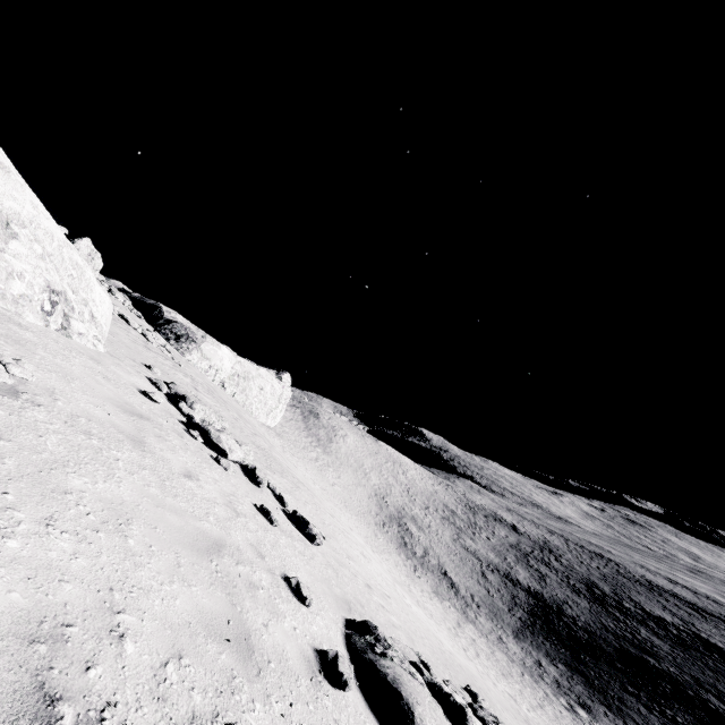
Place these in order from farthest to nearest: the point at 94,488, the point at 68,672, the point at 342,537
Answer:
the point at 342,537
the point at 94,488
the point at 68,672

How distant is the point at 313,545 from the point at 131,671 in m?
8.75

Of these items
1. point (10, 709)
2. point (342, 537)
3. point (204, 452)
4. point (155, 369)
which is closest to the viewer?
point (10, 709)

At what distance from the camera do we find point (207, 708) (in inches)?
106

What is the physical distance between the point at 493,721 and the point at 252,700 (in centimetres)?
869

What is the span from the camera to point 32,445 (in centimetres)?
388

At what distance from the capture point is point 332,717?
3.79 metres

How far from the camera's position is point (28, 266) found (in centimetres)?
802

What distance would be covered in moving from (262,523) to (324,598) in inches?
83.2

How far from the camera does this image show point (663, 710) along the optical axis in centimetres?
3212

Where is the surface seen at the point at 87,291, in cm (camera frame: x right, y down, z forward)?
(-790, -204, 1042)

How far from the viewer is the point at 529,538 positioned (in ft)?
244

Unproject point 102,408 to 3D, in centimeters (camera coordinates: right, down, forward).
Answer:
(-476, 84, 663)

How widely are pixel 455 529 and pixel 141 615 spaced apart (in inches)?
2638

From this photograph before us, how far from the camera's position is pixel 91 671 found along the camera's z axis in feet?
7.43

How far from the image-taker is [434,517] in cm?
6259

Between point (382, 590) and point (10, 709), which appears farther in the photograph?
point (382, 590)

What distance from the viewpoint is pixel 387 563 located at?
3638 cm

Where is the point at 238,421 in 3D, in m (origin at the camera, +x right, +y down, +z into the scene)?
(-7.62, 3.65, 22.27)

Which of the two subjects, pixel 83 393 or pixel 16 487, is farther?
pixel 83 393

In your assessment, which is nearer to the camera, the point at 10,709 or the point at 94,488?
the point at 10,709

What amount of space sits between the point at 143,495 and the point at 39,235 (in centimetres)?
781

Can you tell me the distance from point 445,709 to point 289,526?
18.5ft
